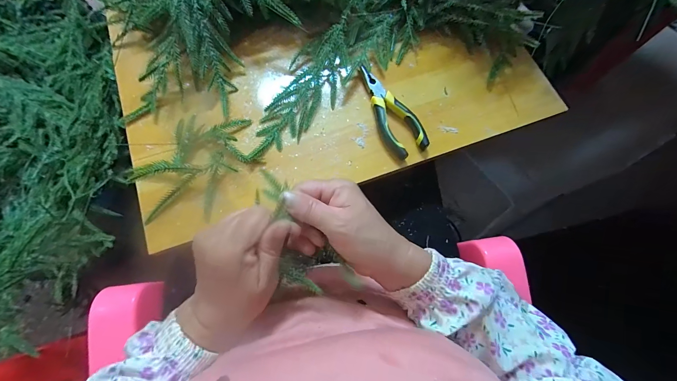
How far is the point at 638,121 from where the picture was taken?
128.4 cm

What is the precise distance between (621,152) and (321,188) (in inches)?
68.37

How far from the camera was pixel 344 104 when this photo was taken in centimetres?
41.0

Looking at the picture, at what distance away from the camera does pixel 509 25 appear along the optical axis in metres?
0.410

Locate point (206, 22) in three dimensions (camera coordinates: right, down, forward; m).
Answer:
(-0.170, -0.217, 0.377)

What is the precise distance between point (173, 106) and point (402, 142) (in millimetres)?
310

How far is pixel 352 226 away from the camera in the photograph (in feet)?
0.739

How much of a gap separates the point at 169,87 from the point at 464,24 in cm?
42.4

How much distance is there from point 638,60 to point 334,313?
1.828m

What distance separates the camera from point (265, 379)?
0.636ft

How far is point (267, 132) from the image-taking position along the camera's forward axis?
1.263ft

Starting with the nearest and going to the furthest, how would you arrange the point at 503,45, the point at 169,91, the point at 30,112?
the point at 169,91
the point at 503,45
the point at 30,112

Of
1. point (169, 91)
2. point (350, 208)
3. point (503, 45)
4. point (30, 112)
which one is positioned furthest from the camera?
point (30, 112)

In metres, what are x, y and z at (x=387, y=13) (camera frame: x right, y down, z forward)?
(0.073, -0.266, 0.438)

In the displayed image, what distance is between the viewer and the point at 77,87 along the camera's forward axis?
55.8cm

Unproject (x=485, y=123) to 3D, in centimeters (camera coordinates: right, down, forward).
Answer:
(20.6, -9.4, 40.8)

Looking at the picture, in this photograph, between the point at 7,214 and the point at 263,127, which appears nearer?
the point at 263,127

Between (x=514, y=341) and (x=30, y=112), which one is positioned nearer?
(x=514, y=341)

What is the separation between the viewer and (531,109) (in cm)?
42.4

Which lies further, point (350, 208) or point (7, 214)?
point (7, 214)

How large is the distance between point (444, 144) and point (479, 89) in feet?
0.358

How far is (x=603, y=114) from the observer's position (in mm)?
1439

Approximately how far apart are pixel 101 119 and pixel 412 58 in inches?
21.47
